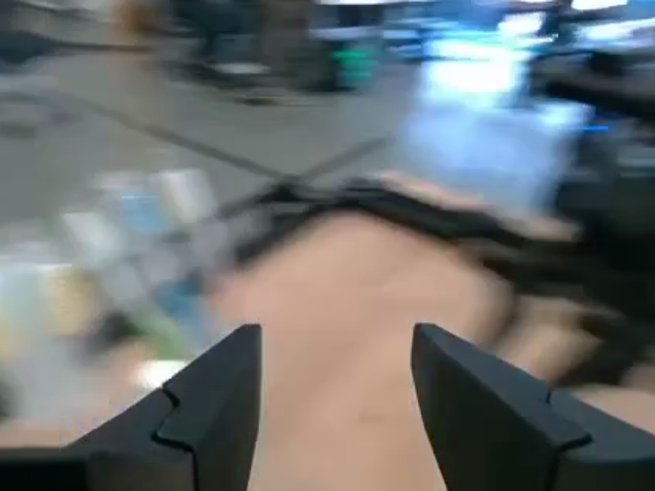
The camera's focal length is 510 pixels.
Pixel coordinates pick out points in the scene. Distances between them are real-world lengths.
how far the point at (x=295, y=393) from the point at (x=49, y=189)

2.46 meters.

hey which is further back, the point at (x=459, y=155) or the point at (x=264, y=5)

The point at (x=264, y=5).

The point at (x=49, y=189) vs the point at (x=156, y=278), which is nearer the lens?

The point at (x=156, y=278).

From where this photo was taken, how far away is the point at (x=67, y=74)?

4.17 meters.

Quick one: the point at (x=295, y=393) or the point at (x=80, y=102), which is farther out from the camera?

The point at (x=80, y=102).

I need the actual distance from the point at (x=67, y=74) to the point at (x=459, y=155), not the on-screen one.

3.30 meters.

